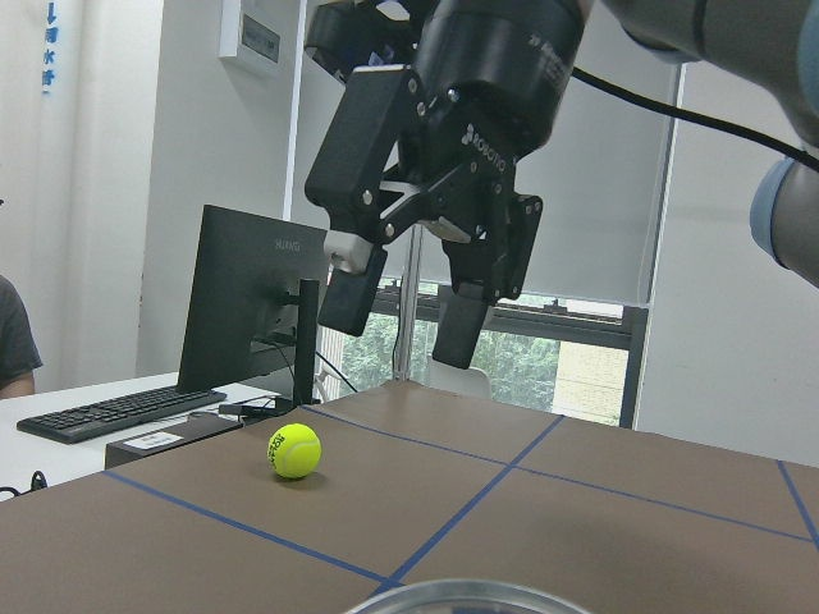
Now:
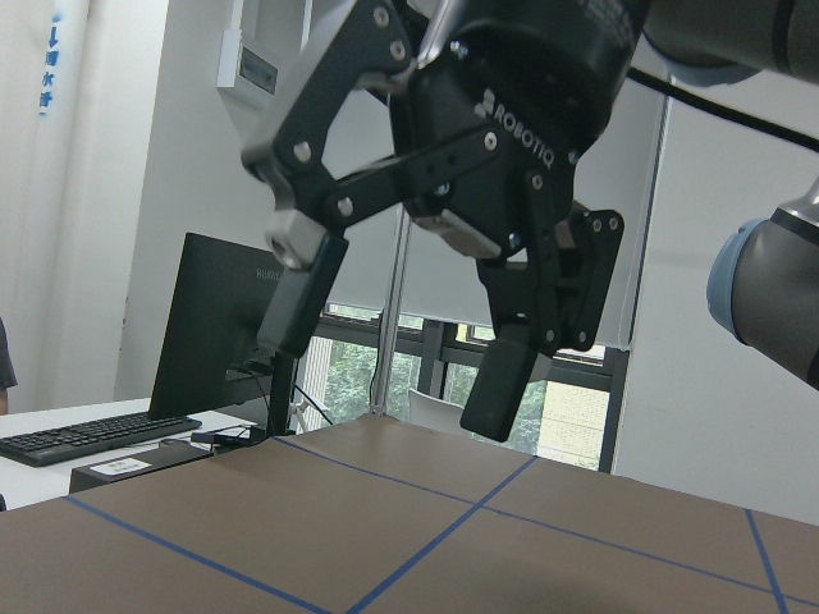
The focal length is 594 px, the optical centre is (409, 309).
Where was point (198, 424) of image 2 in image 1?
[224, 396]
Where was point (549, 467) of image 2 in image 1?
[575, 426]
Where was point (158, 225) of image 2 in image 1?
[168, 201]
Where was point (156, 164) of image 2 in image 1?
[163, 139]
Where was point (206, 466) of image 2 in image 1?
[237, 436]
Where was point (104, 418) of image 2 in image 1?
[131, 394]
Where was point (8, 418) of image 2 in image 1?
[36, 398]
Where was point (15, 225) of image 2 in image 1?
[27, 207]
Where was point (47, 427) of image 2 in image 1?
[76, 405]
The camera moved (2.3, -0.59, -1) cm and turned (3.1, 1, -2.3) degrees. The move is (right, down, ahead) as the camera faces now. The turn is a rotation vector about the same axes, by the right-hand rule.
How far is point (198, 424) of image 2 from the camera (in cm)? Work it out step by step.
In image 1: (224, 396)
Lens distortion: small
Corrected for the turn = (224, 396) rotated by (-3.1, -1, 2.3) degrees = (207, 422)
Parallax in x = 207 − 198 = 9 px, too small to triangulate
Depth by eye ≈ 143.7 cm
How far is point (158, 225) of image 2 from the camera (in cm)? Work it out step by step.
In image 1: (168, 201)
Lens distortion: small
Corrected for the turn = (168, 201) rotated by (-3.1, -1, 2.3) degrees = (162, 224)
Parallax in x = 162 − 158 = 4 px, too small to triangulate
Depth by eye ≈ 234.5 cm
